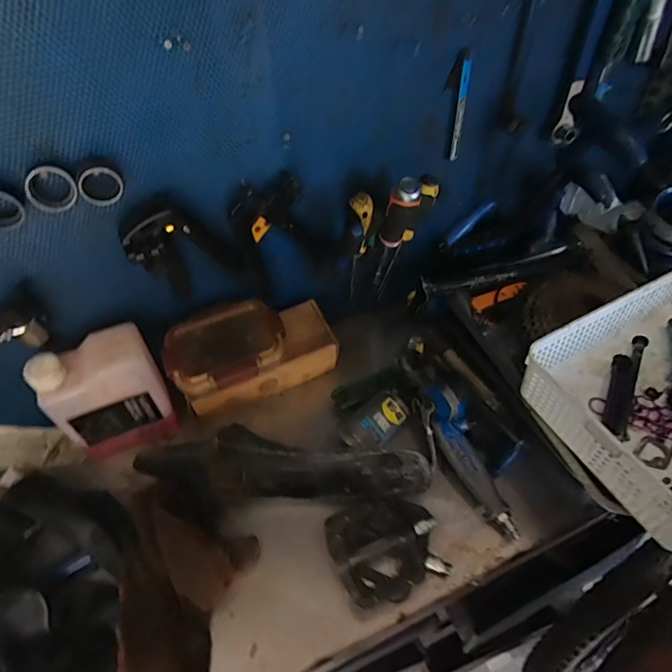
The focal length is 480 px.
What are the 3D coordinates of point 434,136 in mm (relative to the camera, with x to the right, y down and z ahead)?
(127, -257, 614)

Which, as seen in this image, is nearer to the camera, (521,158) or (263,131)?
(263,131)

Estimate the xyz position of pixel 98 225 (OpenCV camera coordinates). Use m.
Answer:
(-0.241, -0.112, 0.483)

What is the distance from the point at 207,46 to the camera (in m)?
0.422

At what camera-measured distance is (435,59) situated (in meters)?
0.537

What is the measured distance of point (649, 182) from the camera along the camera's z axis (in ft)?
2.734

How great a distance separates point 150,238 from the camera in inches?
19.39

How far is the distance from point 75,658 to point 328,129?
631 mm

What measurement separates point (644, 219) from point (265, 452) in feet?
2.360

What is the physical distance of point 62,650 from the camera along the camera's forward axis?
1.637 feet

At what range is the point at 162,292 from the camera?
581 millimetres

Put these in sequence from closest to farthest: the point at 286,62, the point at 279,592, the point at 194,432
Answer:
the point at 286,62, the point at 279,592, the point at 194,432

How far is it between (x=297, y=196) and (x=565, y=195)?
1.283 feet

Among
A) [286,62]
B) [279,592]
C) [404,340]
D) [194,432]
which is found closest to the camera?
[286,62]

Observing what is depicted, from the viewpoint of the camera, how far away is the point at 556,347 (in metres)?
0.569

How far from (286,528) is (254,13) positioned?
0.551m

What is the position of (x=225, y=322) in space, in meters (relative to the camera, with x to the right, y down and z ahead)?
(-0.142, -0.017, 0.608)

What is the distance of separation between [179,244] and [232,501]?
0.319 metres

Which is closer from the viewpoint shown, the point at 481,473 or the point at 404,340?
the point at 481,473

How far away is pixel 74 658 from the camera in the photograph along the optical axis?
0.498m

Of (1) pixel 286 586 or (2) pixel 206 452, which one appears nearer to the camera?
(1) pixel 286 586

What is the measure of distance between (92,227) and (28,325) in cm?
12.5

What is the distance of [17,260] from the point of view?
19.10 inches
